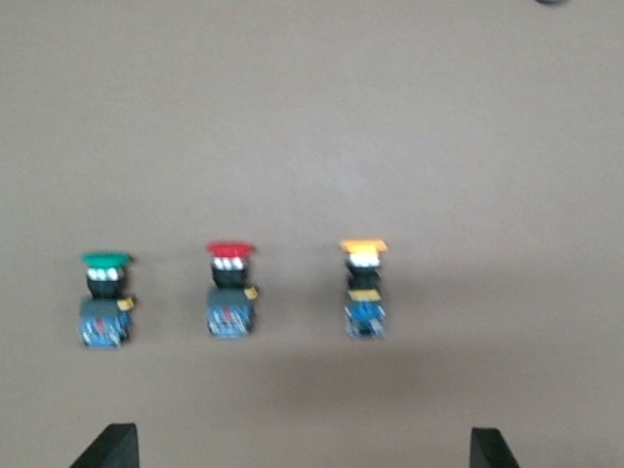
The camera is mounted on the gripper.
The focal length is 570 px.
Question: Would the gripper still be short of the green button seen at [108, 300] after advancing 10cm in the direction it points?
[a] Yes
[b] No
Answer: a

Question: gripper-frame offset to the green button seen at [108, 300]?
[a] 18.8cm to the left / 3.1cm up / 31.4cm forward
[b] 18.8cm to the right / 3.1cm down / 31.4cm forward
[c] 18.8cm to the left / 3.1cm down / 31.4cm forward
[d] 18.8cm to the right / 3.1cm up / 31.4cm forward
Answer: c

